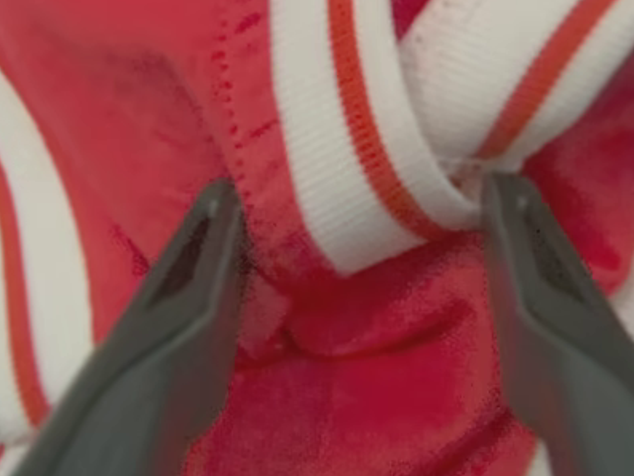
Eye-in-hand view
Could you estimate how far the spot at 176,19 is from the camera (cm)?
10.3 centimeters

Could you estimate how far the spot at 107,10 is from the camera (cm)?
11.0 centimeters

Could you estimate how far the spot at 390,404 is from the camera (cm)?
10.4 centimeters

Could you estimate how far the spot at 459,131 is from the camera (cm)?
9.2 centimeters

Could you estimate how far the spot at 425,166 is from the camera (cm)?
9.0 centimeters

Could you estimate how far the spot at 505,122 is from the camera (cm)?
9.0 centimeters

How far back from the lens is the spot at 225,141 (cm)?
9.7 centimeters

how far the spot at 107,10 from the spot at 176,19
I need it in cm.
1.3 centimeters

